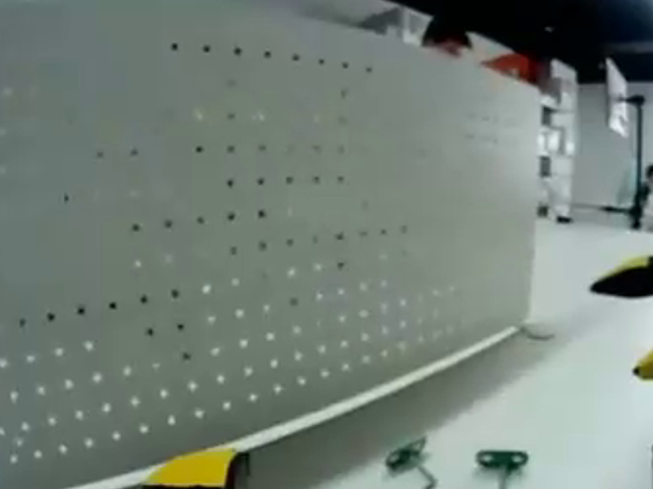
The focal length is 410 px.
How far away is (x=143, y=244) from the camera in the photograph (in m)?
0.286

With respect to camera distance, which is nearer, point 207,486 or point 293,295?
point 207,486

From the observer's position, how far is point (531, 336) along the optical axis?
54.3 cm

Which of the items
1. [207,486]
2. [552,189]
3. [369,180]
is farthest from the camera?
[552,189]

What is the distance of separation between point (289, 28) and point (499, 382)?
1.403ft

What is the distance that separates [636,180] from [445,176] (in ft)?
6.884

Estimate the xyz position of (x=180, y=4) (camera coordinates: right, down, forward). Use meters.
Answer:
(-0.124, -0.177, 0.266)

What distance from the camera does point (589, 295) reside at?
2.305 feet

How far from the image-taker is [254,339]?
0.344m

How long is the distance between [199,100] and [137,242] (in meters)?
0.111

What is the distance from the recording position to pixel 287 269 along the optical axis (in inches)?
13.95

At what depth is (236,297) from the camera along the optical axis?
0.332 meters

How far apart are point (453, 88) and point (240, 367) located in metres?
0.359

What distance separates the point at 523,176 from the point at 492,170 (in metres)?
0.076

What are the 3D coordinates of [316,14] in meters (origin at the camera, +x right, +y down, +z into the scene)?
(-0.182, -1.767, 2.896)

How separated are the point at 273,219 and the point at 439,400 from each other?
254 millimetres

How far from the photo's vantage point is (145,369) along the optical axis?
0.966ft

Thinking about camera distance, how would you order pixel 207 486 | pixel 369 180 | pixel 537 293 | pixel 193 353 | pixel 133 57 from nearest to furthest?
pixel 207 486 < pixel 133 57 < pixel 193 353 < pixel 369 180 < pixel 537 293

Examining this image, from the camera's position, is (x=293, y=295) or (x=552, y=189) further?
(x=552, y=189)

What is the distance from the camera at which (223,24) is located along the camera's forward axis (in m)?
0.288

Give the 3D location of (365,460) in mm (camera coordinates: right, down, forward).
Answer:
(24, 184, 322)

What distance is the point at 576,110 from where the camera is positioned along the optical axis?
4.064 m

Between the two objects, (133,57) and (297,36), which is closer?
(133,57)
